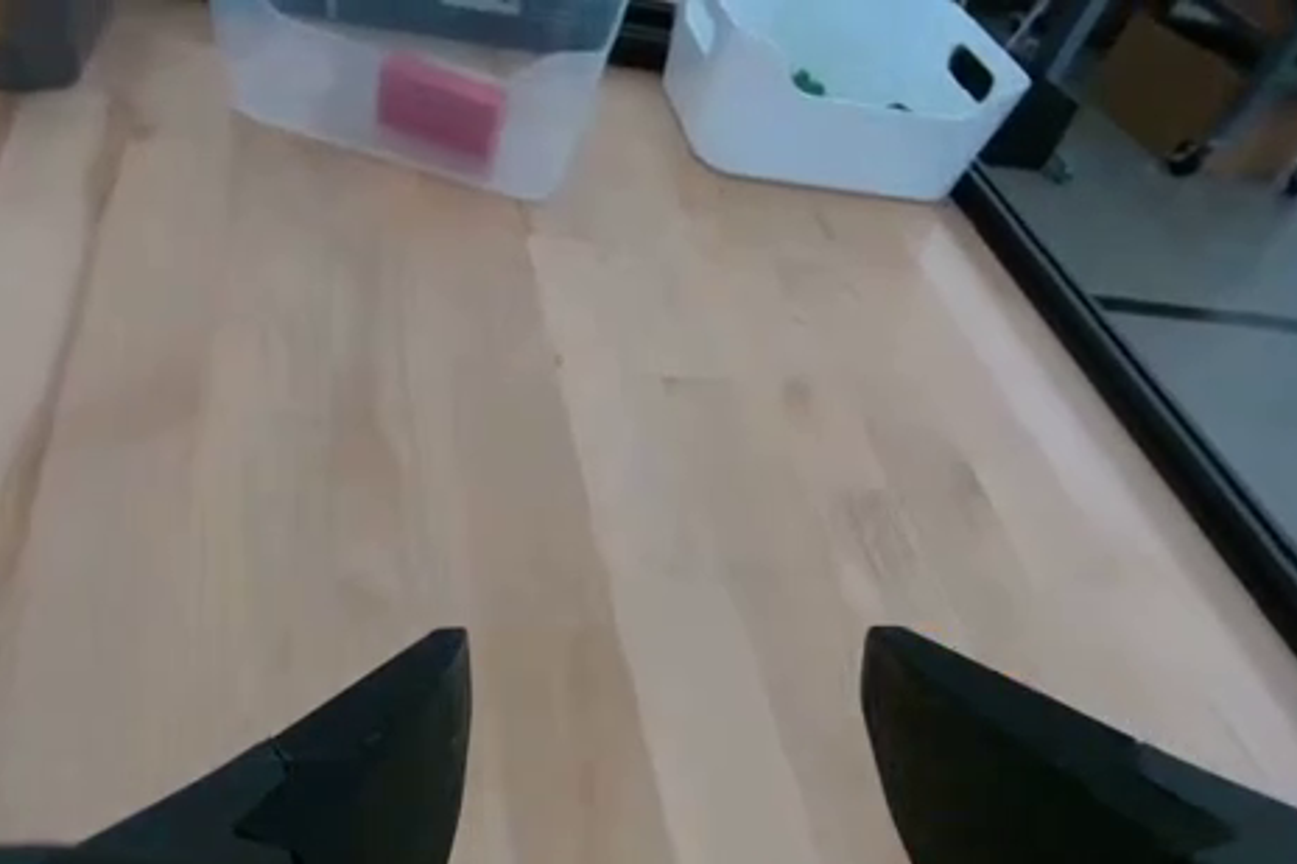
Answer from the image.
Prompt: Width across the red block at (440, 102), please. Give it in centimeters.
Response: About 3.4 centimeters

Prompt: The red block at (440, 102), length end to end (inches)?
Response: About 2.3 inches

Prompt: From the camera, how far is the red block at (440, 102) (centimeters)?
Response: About 41.9 centimeters

